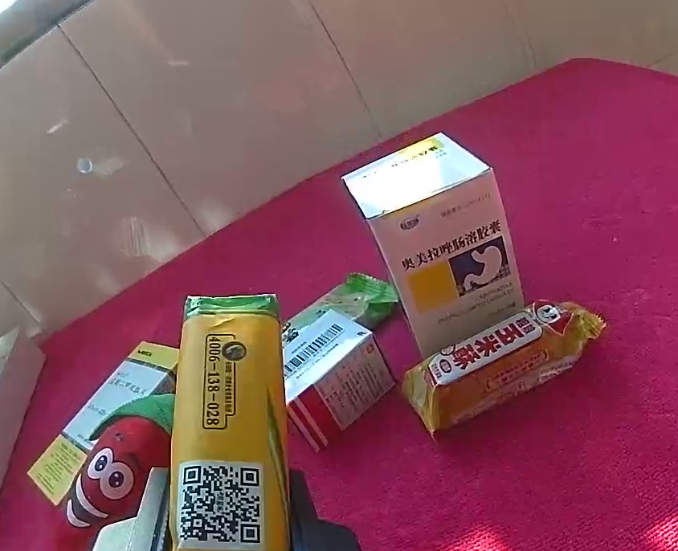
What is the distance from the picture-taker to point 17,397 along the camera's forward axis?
0.335 meters

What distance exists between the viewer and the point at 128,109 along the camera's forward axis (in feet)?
1.295

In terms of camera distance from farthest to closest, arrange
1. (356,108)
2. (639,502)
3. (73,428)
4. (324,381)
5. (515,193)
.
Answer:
(356,108)
(515,193)
(73,428)
(324,381)
(639,502)

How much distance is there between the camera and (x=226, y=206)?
0.459 meters

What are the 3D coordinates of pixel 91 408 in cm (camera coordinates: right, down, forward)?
(-14.9, 7.8, 26.5)

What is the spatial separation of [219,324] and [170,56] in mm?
366

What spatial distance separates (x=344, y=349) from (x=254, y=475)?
116mm

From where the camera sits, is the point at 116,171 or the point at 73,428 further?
the point at 116,171

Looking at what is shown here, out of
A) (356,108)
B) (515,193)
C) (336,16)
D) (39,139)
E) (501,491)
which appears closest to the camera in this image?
(501,491)

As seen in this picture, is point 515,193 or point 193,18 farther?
point 193,18

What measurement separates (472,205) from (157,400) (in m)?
0.163

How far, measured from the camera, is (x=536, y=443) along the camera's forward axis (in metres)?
0.166

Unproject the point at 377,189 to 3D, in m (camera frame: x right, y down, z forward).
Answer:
(0.016, -0.033, 0.189)

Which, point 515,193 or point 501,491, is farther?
point 515,193

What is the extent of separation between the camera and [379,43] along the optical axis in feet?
1.429

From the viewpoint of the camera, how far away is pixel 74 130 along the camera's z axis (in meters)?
0.386

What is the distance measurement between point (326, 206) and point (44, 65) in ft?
0.909

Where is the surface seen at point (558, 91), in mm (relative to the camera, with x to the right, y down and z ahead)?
(212, -177, 413)

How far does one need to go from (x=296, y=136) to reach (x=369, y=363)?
0.301m

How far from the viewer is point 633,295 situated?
201mm

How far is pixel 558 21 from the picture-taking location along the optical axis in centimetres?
46.9

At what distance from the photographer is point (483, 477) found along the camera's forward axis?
0.164m

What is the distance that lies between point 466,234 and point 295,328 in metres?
0.118
